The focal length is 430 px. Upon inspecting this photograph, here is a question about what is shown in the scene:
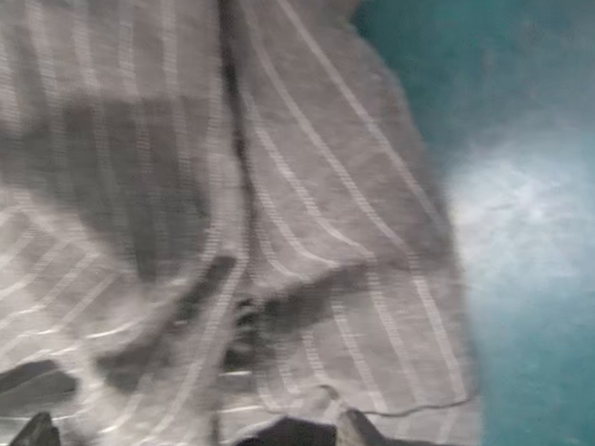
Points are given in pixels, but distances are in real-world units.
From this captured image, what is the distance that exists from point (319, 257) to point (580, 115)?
0.232 feet

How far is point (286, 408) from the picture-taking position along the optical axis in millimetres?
146

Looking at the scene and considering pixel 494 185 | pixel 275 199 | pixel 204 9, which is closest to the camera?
pixel 204 9

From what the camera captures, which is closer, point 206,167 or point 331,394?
point 206,167

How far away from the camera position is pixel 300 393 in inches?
5.51

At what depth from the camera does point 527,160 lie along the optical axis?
13.3cm

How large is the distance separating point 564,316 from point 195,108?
123mm

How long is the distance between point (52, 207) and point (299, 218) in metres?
0.066

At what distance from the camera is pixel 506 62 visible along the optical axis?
122 millimetres

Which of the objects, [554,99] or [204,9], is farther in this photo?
[554,99]

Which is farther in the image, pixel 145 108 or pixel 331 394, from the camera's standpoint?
pixel 331 394

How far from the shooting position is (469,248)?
0.146 metres

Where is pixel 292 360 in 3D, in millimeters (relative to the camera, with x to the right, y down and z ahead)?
(-3, 39, 136)

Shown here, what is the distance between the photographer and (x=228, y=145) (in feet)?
0.348

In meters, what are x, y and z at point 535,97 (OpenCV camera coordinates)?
(0.057, -0.030, 0.125)

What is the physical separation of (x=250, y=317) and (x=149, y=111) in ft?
0.230

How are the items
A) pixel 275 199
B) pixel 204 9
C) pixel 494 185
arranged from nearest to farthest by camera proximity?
pixel 204 9 < pixel 275 199 < pixel 494 185

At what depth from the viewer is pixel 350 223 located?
11.3 cm

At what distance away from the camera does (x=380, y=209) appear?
0.367ft

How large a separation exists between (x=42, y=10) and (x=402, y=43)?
0.301ft

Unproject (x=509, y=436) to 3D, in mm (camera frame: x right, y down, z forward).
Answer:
(69, 69, 178)

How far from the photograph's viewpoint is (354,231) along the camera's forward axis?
0.114 meters

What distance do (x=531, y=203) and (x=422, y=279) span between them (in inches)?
1.57
